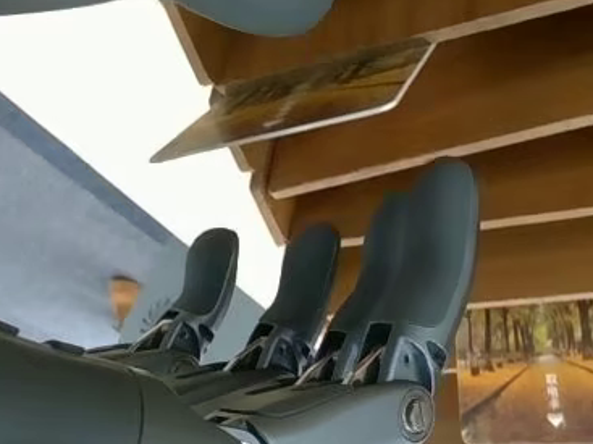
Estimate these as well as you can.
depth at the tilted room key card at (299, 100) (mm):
142
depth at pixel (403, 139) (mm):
172
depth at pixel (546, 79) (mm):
157
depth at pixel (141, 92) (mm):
303
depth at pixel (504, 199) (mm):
171
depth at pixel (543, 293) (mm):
178
